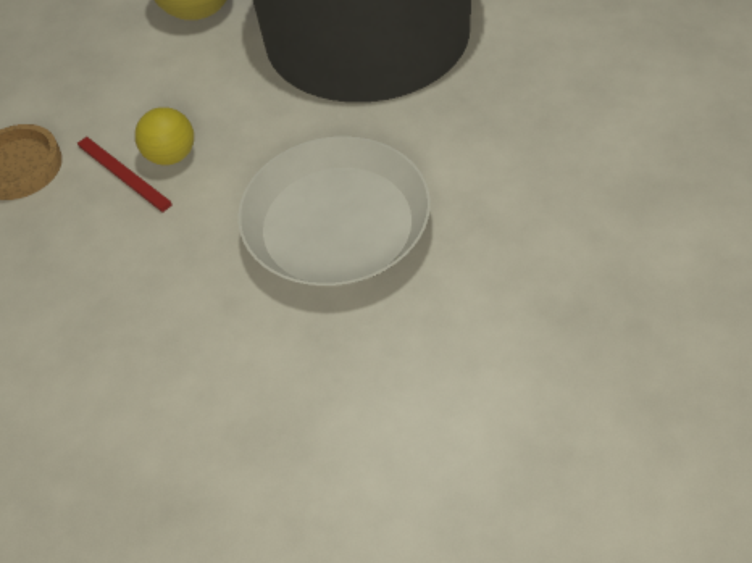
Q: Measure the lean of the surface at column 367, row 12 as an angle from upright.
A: about 1°
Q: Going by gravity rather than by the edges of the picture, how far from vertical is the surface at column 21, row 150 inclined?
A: about 90°
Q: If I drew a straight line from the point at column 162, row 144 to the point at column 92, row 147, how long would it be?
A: about 7.0 centimetres
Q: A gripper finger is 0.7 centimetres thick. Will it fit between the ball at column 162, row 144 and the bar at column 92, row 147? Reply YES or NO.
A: YES
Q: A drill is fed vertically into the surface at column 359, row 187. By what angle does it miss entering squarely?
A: about 0°
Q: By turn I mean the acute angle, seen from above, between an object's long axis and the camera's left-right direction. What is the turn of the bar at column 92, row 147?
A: about 43°
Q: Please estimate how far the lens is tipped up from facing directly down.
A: about 35°
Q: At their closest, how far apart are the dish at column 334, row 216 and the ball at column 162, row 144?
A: about 5.8 centimetres
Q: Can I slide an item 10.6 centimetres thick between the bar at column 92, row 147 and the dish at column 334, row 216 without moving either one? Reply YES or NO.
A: NO
